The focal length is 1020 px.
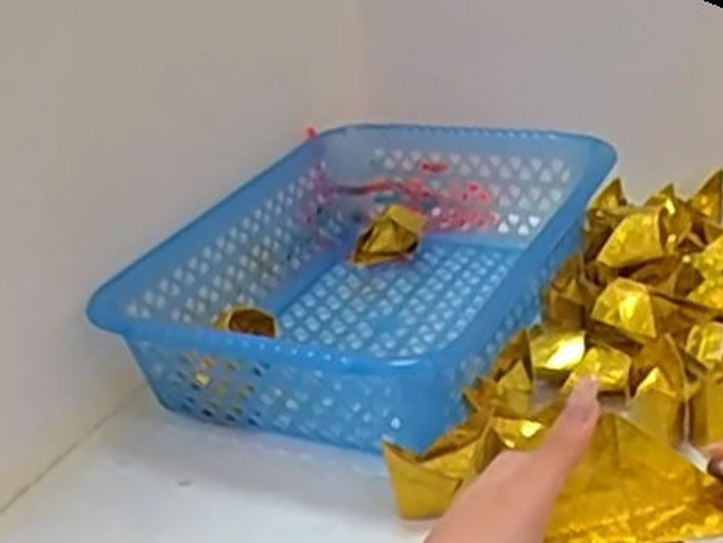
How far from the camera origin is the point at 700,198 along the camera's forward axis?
75.6cm

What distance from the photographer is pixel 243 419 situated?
58.1cm

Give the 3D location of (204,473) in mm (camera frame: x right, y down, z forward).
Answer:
(-87, 111, 563)

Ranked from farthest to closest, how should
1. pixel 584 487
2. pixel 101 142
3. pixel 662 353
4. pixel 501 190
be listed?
pixel 501 190 > pixel 101 142 > pixel 662 353 > pixel 584 487

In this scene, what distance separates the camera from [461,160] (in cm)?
77.6

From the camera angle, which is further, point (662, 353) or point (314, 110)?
point (314, 110)

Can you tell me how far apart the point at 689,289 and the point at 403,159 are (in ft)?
0.826

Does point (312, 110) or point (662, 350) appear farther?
point (312, 110)

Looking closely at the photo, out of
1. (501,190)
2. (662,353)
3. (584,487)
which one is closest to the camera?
(584,487)

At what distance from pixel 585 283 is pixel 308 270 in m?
0.212

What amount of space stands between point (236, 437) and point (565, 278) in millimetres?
236

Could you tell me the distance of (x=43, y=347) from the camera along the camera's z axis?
1.939 feet

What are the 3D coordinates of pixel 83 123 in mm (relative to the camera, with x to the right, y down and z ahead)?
(-173, -92, 632)

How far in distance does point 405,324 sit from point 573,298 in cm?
11.0

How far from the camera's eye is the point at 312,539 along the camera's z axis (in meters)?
0.506

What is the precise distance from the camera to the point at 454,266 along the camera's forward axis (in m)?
0.749

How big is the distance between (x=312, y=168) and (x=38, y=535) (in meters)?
0.359

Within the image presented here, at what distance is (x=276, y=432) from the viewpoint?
23.25 inches

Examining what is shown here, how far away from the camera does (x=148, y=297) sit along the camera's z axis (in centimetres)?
62.2

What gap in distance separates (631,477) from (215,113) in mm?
426

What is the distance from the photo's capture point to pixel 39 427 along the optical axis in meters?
0.581

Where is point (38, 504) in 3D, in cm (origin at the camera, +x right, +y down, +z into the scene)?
(-17.9, 12.9, 56.3)
